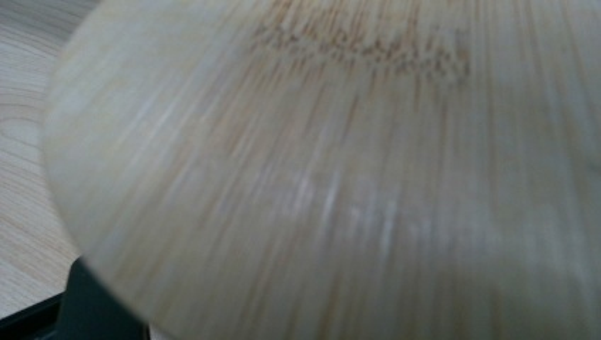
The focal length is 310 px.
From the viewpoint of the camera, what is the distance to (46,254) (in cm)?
11.2

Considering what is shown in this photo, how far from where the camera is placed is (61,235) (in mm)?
116

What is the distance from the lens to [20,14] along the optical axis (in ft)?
0.64

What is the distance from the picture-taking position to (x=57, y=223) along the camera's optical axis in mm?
119

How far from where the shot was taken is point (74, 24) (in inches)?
7.43

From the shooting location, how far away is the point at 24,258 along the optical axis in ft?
0.36

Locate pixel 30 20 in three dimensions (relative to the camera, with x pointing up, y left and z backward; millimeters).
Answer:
(94, 169, -193)

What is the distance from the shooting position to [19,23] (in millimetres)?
191

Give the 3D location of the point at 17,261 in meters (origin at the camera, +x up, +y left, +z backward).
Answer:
(-0.033, 0.102, -0.111)

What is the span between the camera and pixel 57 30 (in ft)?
0.61

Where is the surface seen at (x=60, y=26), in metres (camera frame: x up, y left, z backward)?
(0.089, 0.148, -0.188)

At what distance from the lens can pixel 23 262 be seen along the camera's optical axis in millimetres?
111
